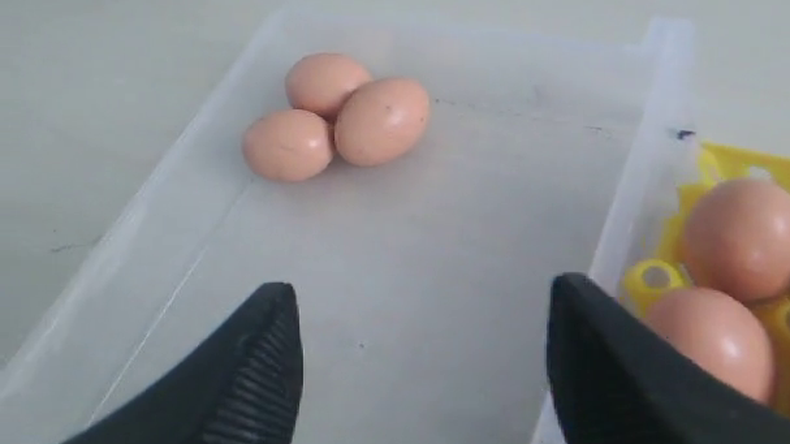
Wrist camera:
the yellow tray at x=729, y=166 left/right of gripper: Right
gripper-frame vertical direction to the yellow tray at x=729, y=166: Down
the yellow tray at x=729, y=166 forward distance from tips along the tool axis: 6.0 in
